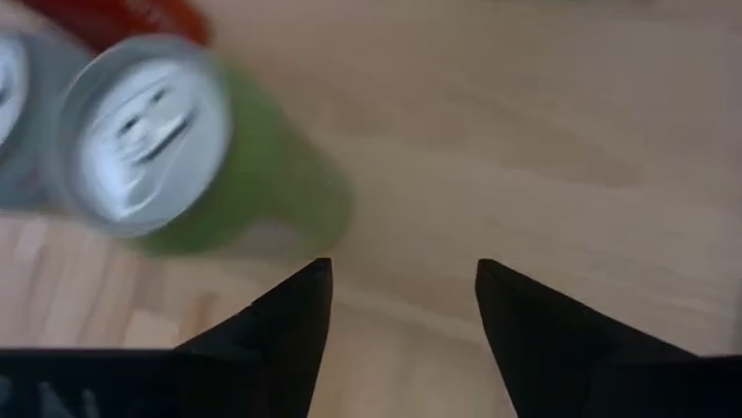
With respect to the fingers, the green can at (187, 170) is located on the left.
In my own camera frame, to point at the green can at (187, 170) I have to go up.
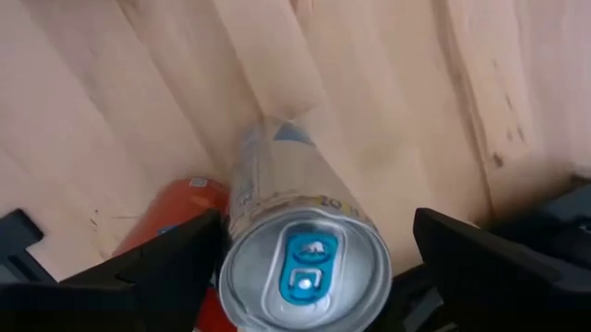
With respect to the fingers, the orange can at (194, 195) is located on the left.
